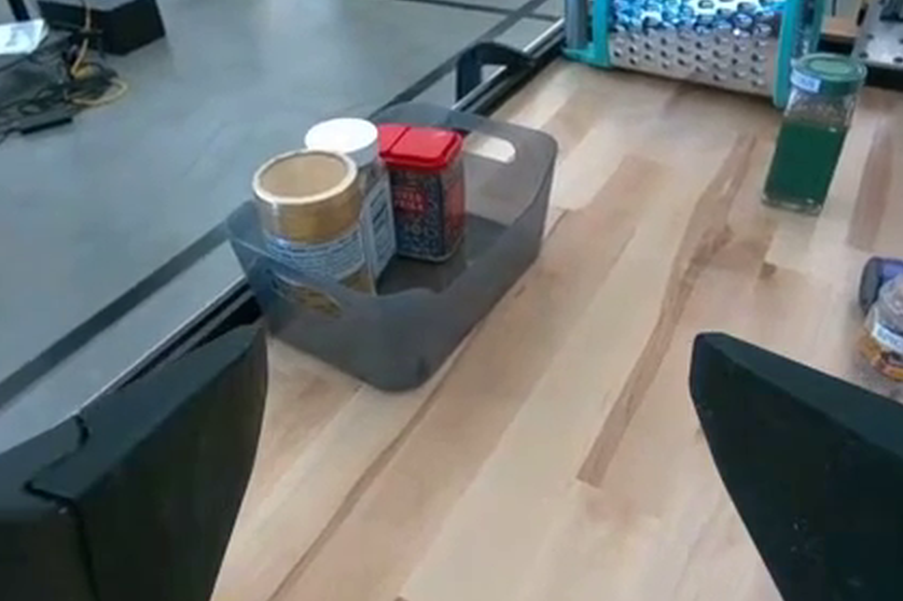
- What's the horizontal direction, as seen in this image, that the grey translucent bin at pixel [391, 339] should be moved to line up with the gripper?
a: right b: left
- a: right
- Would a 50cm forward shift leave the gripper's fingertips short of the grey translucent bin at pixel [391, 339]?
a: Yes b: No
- b: No
